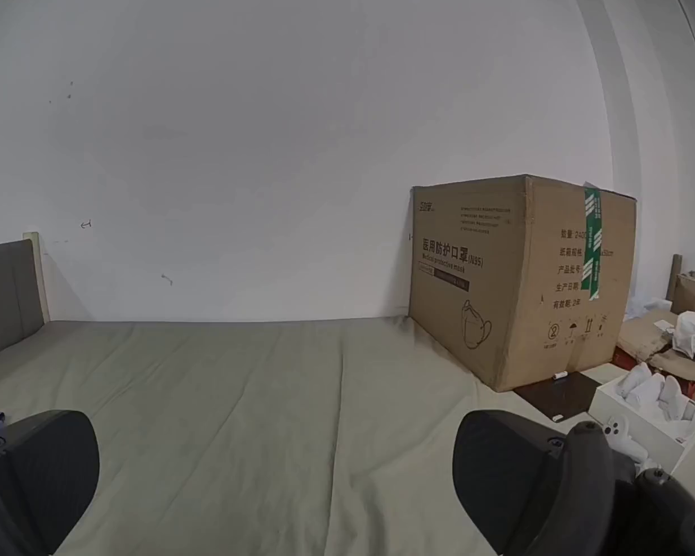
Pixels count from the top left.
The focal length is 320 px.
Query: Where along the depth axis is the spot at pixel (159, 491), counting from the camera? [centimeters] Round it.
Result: Around 35 cm.
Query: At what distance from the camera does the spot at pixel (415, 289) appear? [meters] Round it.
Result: Close to 1.21 m.
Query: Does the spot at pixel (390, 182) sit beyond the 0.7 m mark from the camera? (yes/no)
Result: Yes.
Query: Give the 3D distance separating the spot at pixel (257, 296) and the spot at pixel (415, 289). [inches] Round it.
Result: Around 23 in, point to point.
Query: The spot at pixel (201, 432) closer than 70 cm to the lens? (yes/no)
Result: Yes.
